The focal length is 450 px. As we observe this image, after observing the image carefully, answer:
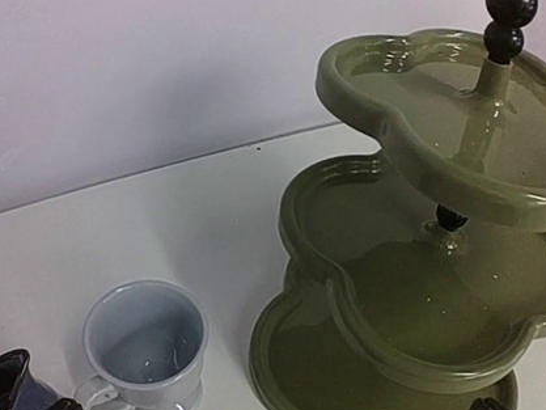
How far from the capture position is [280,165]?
0.60 m

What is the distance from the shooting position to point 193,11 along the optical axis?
0.48m

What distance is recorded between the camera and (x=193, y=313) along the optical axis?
1.007ft

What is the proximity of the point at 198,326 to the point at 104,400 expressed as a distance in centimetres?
8.6

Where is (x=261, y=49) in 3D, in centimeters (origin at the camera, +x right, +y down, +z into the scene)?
(-1.6, -20.4, 56.1)

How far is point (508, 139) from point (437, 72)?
8.3 centimetres

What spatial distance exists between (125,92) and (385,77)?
0.34 meters

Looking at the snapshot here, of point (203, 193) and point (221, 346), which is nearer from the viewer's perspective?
point (221, 346)

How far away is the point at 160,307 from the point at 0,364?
0.13 m

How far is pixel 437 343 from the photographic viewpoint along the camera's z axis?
0.820 ft

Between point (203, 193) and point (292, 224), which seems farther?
point (203, 193)

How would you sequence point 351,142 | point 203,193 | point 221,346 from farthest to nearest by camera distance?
point 351,142 > point 203,193 > point 221,346

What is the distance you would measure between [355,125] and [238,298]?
0.840ft

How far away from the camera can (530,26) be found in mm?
809

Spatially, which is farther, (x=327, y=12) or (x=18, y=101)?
(x=327, y=12)

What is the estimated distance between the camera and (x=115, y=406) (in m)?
0.28

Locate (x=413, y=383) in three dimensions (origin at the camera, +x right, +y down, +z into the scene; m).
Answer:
(0.078, 0.100, 0.228)

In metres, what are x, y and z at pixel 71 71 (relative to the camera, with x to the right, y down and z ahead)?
(-0.227, -0.149, 0.451)

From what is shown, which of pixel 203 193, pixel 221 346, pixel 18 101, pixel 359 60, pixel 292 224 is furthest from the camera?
pixel 203 193

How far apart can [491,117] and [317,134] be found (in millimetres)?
439

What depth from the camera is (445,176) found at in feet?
0.57

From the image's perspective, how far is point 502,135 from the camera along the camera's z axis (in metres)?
0.22

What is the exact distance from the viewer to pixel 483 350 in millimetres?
244
